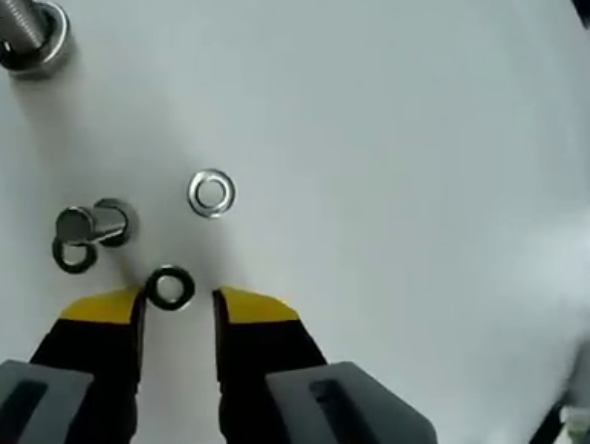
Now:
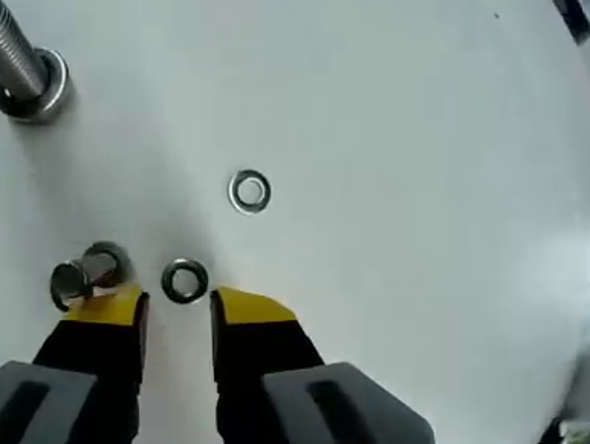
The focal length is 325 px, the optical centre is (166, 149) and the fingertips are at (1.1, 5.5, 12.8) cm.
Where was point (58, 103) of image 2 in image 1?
[59, 56]
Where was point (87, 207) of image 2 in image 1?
[90, 163]
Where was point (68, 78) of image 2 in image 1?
[68, 31]
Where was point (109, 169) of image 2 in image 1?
[111, 122]
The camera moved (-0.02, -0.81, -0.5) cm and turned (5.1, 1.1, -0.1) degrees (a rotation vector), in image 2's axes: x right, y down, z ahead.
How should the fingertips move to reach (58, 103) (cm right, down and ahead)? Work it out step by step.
Same point in image 1: (59, 56)
Lens distortion: too large to triangulate
Estimated depth ~ 13.6 cm
Right of the camera ~ -4.7 cm
Down from the camera ~ -2.0 cm
Offset = (right, down, depth) - fingertips = (-4.7, -2.0, 13.6) - (1.1, 5.5, 12.8) = (-5.8, -7.5, 0.8) cm
If I closed now, would that point be between the fingertips? no
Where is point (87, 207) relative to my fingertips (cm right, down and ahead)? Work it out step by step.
Same point in image 1: (90, 163)
Lens distortion: too large to triangulate
Estimated depth ~ 13.5 cm
Right of the camera = (x - centre x) * depth / focal length = (87 - 166) * 13.5 / 325 = -3.3 cm
Down from the camera = (y - centre y) * depth / focal length = (207 - 149) * 13.5 / 325 = 2.4 cm
Offset = (right, down, depth) - fingertips = (-3.3, 2.4, 13.5) - (1.1, 5.5, 12.8) = (-4.4, -3.1, 0.7) cm
If I closed now, would that point be between the fingertips? no
